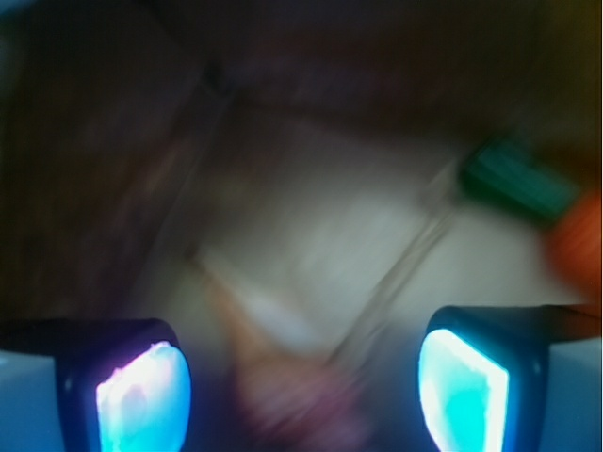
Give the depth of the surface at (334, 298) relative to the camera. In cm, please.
10.3 centimeters

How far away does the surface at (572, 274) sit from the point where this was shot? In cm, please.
9.2 centimeters

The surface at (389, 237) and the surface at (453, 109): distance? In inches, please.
2.0 inches

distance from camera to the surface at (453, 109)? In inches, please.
4.1 inches

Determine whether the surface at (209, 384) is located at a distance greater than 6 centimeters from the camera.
yes

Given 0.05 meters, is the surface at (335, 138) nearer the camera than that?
no

